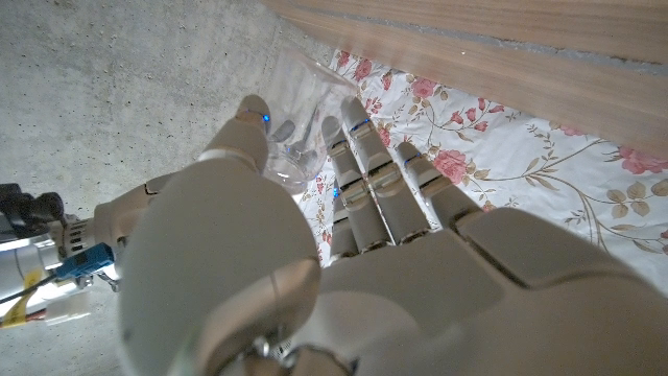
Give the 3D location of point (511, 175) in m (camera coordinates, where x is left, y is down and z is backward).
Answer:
(-0.343, -0.031, -0.437)

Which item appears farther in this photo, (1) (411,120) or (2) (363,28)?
(1) (411,120)

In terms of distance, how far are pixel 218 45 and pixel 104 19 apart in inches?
8.95

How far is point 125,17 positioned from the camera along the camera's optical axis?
0.512 meters

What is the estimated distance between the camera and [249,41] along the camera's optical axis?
26.64 inches

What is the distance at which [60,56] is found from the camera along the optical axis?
0.486 meters

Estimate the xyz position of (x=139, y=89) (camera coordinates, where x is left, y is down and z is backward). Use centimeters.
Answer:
(47.8, -24.1, -58.5)

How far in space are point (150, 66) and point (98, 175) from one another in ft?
1.006

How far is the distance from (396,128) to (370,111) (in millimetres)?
102

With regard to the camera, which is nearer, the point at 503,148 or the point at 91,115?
the point at 503,148

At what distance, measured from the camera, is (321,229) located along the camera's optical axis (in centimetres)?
81.3

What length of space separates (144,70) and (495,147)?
2.666ft

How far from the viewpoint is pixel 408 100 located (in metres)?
0.590

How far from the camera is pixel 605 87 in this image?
21.8cm

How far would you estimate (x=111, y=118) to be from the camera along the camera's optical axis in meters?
0.582

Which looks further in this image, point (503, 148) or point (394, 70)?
point (394, 70)

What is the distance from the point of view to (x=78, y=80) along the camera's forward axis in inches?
20.40

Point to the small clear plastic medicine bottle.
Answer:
(293,159)
